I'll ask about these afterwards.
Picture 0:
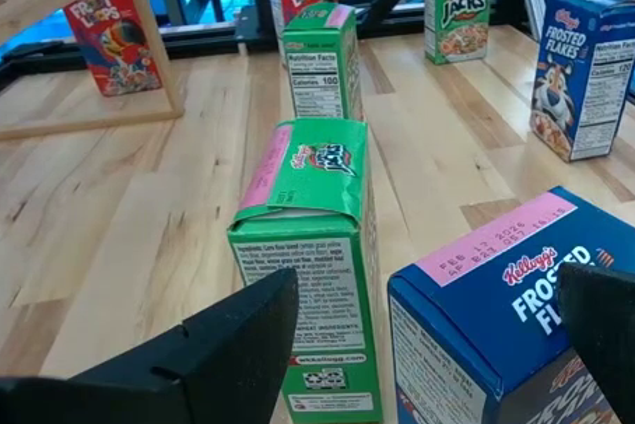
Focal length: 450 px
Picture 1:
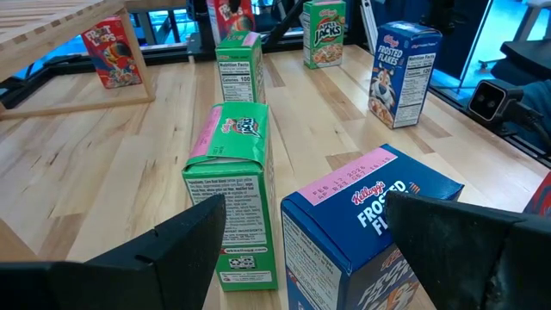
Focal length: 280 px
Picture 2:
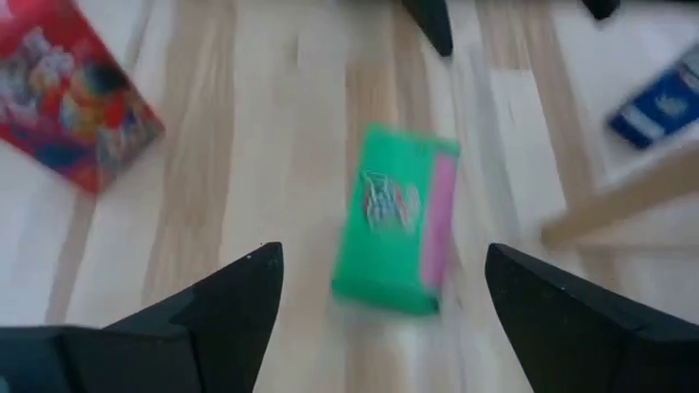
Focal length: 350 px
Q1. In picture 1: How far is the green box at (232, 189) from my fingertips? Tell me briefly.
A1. Close to 54 millimetres.

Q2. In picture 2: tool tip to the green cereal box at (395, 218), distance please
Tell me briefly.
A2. Something like 41 millimetres.

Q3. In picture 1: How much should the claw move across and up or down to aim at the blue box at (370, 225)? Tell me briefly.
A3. It needs 26 millimetres right and 6 millimetres down.

